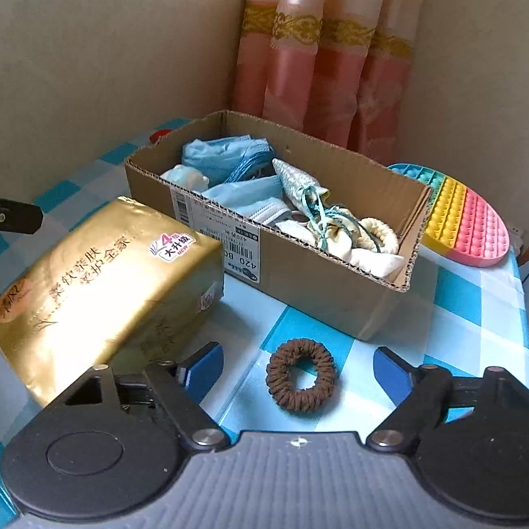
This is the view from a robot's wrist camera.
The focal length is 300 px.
Dragging the rainbow pop-it toy to the left in the image: toward the centre or away from the centre?
Options: toward the centre | away from the centre

toward the centre

The rainbow pop-it toy gets reached by a sideways scan starting at the image centre if the scan goes which way, right or left?
Options: left | right

right

Which way, rightward or leftward in the camera's view, must the gold tissue pack be slid to knock into the brown scrunchie?
Options: leftward | rightward

rightward

To get the cardboard box seen at (355, 302) more centred, should the arm rotate the camera a bit left?
Options: no | yes

no

From the viewpoint of someone looking out from the camera, is the gold tissue pack on their left or right?
Options: right | left

left

With col = 1 - int(2 * x / width), which index would the cardboard box seen at (355, 302) get, column 1 or column 0?
Options: column 1 | column 0

column 0

